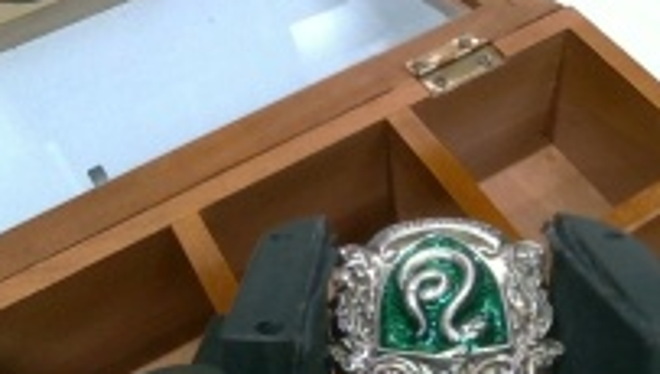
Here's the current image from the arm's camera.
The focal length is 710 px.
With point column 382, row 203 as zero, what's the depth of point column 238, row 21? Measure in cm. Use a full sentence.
From the viewpoint, point column 238, row 21 is farther than point column 382, row 203 by approximately 7.2 cm.
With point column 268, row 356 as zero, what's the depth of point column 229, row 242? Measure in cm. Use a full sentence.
From the viewpoint, point column 229, row 242 is farther than point column 268, row 356 by approximately 12.3 cm.
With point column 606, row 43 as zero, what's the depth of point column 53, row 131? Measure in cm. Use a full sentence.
From the viewpoint, point column 53, row 131 is farther than point column 606, row 43 by approximately 6.2 cm.
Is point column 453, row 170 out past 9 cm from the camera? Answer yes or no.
Yes.
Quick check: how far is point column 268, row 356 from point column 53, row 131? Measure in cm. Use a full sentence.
The distance of point column 268, row 356 from point column 53, row 131 is about 22.0 cm.
